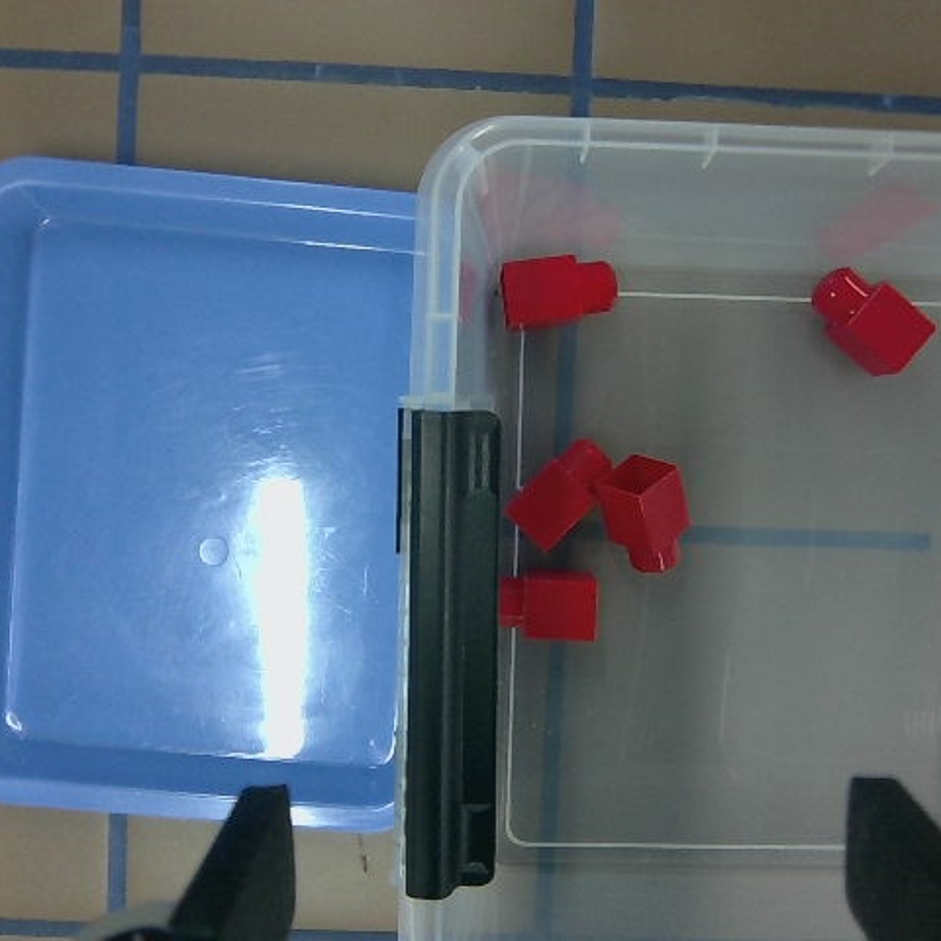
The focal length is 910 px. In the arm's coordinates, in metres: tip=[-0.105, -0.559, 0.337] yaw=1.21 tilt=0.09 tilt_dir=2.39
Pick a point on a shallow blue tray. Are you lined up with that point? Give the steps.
Shallow blue tray: at (193, 491)
Going straight down, the gripper lands at: (500, 564)
Offset right in the image ~ -0.166 m
Offset up in the image ~ 0.042 m
Image right, in the arm's axes = (cos(yaw), sin(yaw)) = (cos(1.21), sin(1.21)) = (0.353, 0.936)
Image up, in the arm's axes = (-sin(yaw), cos(yaw)) = (-0.936, 0.353)
Move = offset right * image right + offset up * image up = -0.166 * (0.353, 0.936) + 0.042 * (-0.936, 0.353) = (-0.098, -0.141) m
Target = tip + move = (-0.105, -0.559) + (-0.098, -0.141) = (-0.203, -0.700) m
Length of the move = sqrt((-0.098)**2 + (-0.141)**2) = 0.172 m
Lined up (within 0.02 m)? 0.172 >= 0.02, so no
